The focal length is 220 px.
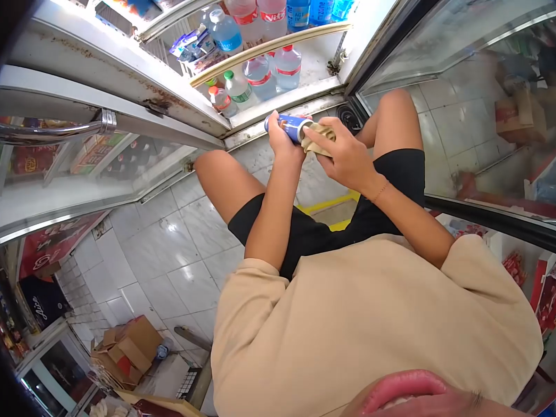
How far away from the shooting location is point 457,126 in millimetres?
928

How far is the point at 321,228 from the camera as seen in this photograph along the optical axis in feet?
1.65

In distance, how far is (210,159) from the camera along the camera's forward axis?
1.534 ft

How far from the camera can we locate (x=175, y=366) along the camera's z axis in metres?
1.30

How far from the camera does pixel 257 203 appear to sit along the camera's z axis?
17.44 inches

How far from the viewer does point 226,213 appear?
18.95 inches

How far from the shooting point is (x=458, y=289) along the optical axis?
19.6 centimetres

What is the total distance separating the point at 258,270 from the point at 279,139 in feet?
0.85

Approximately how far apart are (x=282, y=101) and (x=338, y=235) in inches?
23.19

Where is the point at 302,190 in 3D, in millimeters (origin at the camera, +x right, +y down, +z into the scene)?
(114, -87, 1011)

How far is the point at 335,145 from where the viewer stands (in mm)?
354

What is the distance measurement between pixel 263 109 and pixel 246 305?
0.74 meters

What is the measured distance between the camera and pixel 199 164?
48.1 centimetres

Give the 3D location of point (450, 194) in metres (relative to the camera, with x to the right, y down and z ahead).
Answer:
(0.986, -0.085, 0.937)

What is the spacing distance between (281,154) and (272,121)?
0.276ft

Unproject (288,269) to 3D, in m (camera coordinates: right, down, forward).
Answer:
(0.020, 0.127, 0.431)
